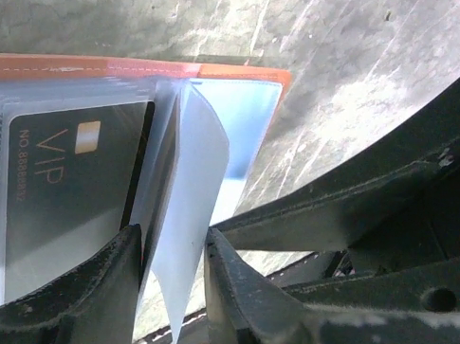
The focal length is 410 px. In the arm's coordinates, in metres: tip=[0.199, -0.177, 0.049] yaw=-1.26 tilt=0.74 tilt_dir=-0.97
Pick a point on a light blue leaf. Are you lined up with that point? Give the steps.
Light blue leaf: at (193, 185)
Spot straight below the gripper: (140, 206)
Gap right in the picture ≈ 0.017 m
Gap up in the picture ≈ 0.010 m
Picture right, in the arm's axes = (cos(yaw), sin(yaw)) = (cos(-1.26), sin(-1.26)) = (0.306, -0.952)
Picture up, in the arm's axes = (-sin(yaw), cos(yaw)) = (0.952, 0.306)
Move = gap right × picture right + gap up × picture up = 0.017 × (0.306, -0.952) + 0.010 × (0.952, 0.306) = (0.015, -0.013) m
New position = tip + move = (0.199, -0.177) + (0.015, -0.013) = (0.214, -0.190) m
Distance to move = √(0.015² + (-0.013)²) = 0.01985 m
Lined up (within 0.02 m)? 0.01985 < 0.02, so yes
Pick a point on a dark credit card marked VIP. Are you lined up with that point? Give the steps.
Dark credit card marked VIP: at (73, 179)
Spot straight below the gripper: (140, 206)
Gap right in the picture ≈ -0.022 m
Gap up in the picture ≈ 0.022 m
Picture right, in the arm's axes = (cos(yaw), sin(yaw)) = (cos(-1.26), sin(-1.26)) = (0.306, -0.952)
Picture up, in the arm's axes = (-sin(yaw), cos(yaw)) = (0.952, 0.306)
Move = gap right × picture right + gap up × picture up = -0.022 × (0.306, -0.952) + 0.022 × (0.952, 0.306) = (0.014, 0.028) m
New position = tip + move = (0.199, -0.177) + (0.014, 0.028) = (0.213, -0.149) m
Distance to move = √(0.014² + 0.028²) = 0.031 m
Lined up (within 0.02 m)? 0.031 ≥ 0.02, so no
